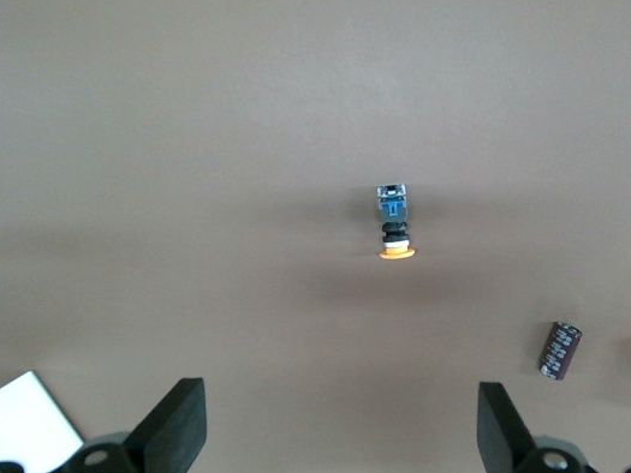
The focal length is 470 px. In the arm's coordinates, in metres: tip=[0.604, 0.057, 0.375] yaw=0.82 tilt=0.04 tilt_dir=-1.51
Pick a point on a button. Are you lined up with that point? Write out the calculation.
Button: at (396, 222)
Spot straight below the gripper: (373, 228)
Offset right in the picture ≈ 0.025 m
Offset up in the picture ≈ 0.010 m
Picture right, in the arm's axes = (cos(yaw), sin(yaw)) = (cos(0.82), sin(0.82)) = (0.682, 0.731)
Picture up, in the arm's axes = (-sin(yaw), cos(yaw)) = (-0.731, 0.682)
Move = offset right × picture right + offset up × picture up = 0.025 × (0.682, 0.731) + 0.010 × (-0.731, 0.682) = (0.010, 0.025) m
Target = tip + move = (0.604, 0.057) + (0.010, 0.025) = (0.614, 0.082) m
Distance to move = √(0.010² + 0.025²) = 0.027 m
Lined up (within 0.02 m)? 0.027 ≥ 0.02, so no
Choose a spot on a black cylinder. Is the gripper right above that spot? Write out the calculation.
Black cylinder: at (560, 348)
Spot straight below the gripper: (373, 228)
Offset right in the picture ≈ 0.215 m
Offset up in the picture ≈ -0.139 m
Picture right, in the arm's axes = (cos(yaw), sin(yaw)) = (cos(0.82), sin(0.82)) = (0.682, 0.731)
Picture up, in the arm's axes = (-sin(yaw), cos(yaw)) = (-0.731, 0.682)
Move = offset right × picture right + offset up × picture up = 0.215 × (0.682, 0.731) + (-0.139) × (-0.731, 0.682) = (0.248, 0.062) m
Target = tip + move = (0.604, 0.057) + (0.248, 0.062) = (0.852, 0.119) m
Distance to move = √(0.248² + 0.062²) = 0.256 m
Lined up (within 0.02 m)? 0.256 ≥ 0.02, so no
